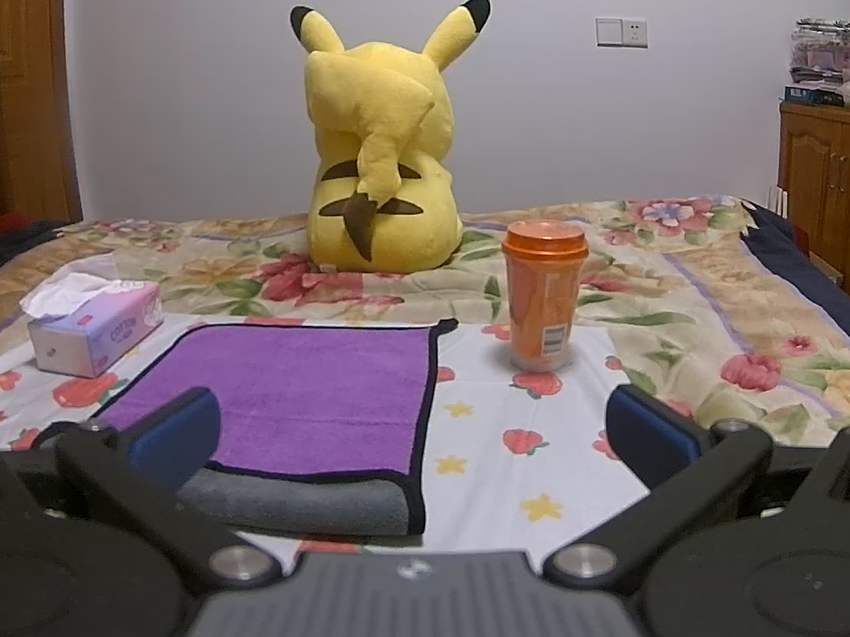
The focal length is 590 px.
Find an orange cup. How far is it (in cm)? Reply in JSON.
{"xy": [547, 253], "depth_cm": 50.7}
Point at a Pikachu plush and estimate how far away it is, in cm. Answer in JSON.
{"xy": [384, 210], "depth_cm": 84.4}
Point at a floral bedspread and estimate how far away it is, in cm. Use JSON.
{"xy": [705, 328], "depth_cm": 64.2}
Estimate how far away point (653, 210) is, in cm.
108.8
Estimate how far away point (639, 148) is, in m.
1.775
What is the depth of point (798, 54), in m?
1.552
